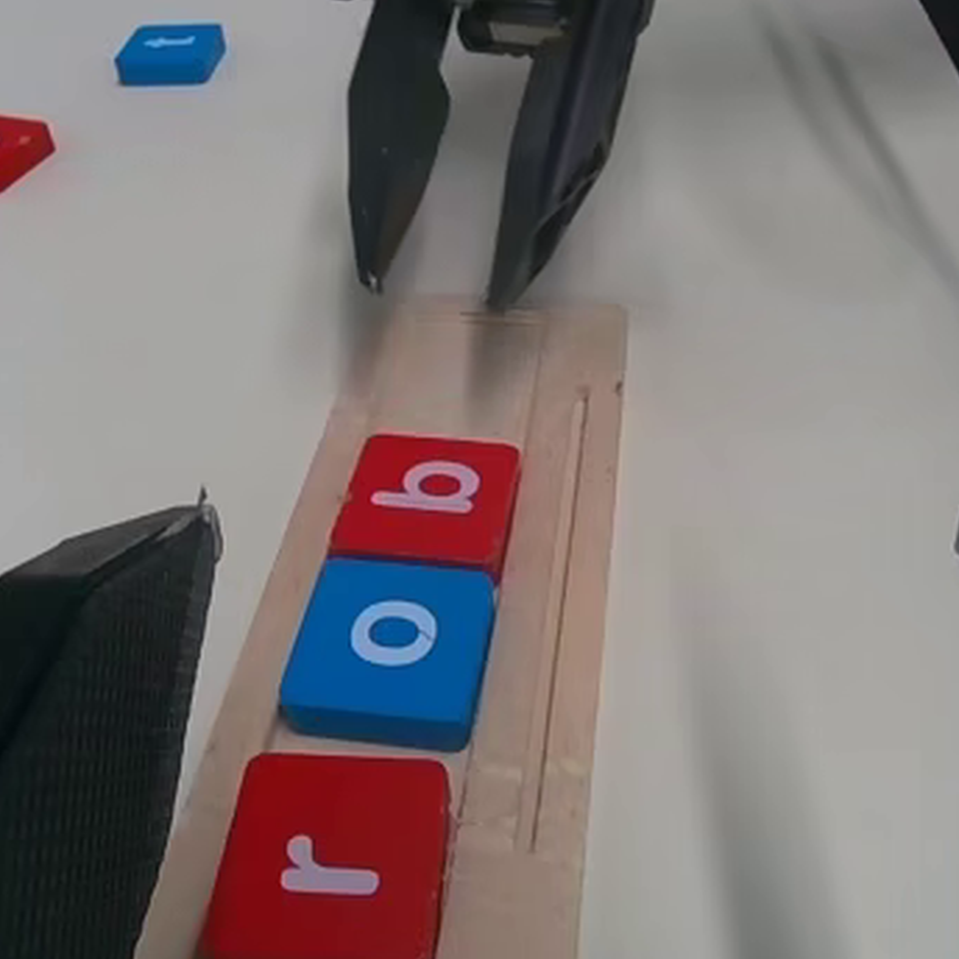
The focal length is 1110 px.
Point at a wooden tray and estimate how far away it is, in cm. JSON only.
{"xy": [533, 380], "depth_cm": 23.7}
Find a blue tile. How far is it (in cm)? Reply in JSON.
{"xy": [388, 645], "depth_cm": 17.8}
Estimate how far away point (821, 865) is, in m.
0.159
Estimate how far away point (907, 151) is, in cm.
31.4
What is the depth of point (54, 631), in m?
0.073
